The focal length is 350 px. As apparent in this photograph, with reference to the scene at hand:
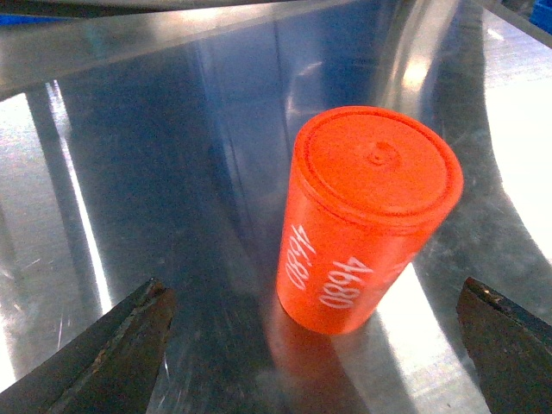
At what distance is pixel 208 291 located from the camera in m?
0.169

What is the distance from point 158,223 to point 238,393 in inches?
4.03

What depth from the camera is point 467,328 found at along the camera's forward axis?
98 millimetres

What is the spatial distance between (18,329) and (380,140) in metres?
0.175

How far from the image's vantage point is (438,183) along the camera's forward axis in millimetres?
99

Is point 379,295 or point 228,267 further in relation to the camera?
point 228,267

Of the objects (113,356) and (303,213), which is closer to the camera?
(113,356)

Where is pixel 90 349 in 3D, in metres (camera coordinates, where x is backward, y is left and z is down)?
(-0.070, 0.039, 0.028)

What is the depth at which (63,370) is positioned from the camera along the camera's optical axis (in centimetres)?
6.5

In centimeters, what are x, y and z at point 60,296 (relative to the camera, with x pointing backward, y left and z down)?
(-16.8, 10.9, 4.0)

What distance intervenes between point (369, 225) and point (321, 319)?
0.061 m

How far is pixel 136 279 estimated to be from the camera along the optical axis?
164 mm

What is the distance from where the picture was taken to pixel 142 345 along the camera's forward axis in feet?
0.267

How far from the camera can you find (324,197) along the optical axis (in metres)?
0.090

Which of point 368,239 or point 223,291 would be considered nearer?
point 368,239

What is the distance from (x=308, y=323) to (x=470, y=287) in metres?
0.065

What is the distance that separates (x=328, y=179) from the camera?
9.3 cm

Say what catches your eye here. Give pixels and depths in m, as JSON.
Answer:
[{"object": "capacitor", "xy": [366, 220], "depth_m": 0.087}]
